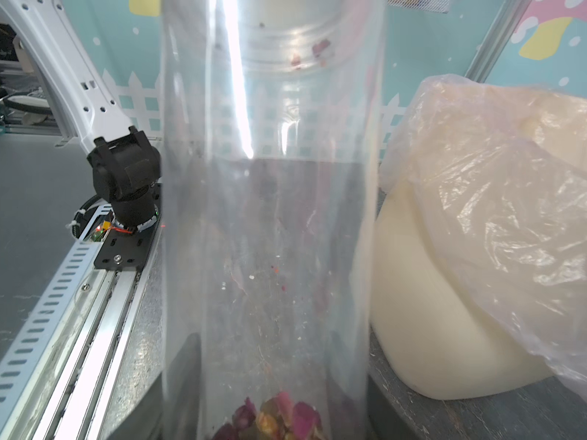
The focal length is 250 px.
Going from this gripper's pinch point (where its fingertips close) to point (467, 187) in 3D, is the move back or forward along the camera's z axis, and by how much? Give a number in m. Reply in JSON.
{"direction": "forward", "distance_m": 0.076}

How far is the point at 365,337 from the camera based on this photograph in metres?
0.341

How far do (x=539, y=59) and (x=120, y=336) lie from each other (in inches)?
35.15

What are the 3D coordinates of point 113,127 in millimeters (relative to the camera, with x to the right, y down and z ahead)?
(-237, -114, 296)

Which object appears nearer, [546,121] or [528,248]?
[528,248]

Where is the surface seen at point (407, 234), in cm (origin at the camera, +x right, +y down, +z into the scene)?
(11.2, 1.3, 26.3)

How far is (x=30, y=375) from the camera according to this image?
238 mm

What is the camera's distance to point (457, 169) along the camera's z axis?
0.180 metres

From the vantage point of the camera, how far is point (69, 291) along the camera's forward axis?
30.6cm

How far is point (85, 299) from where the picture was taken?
0.995 feet

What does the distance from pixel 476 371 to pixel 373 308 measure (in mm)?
120

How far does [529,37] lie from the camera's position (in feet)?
1.909

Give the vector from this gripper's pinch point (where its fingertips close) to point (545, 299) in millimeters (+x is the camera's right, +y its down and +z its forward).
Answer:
(136, -11, 45)

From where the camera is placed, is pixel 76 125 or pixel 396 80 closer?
pixel 76 125

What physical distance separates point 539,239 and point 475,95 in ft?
0.601

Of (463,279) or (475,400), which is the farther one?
(475,400)

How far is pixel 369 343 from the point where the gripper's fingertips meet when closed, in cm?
28.7

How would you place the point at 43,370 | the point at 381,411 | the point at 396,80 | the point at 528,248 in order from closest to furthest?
1. the point at 381,411
2. the point at 528,248
3. the point at 43,370
4. the point at 396,80

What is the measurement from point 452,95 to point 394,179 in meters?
0.089

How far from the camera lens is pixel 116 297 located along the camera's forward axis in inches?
12.40

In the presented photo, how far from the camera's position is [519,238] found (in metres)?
0.148

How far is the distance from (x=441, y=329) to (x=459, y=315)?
1.10 inches

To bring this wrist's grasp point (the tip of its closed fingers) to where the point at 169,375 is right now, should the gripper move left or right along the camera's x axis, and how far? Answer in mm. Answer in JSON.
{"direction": "left", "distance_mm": 20}

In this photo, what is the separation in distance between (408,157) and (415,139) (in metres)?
0.015

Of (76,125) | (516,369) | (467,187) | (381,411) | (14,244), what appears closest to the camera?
(381,411)

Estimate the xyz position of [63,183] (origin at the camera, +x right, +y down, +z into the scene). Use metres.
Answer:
(-0.465, -0.069, 0.444)

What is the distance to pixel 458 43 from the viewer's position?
2.065ft
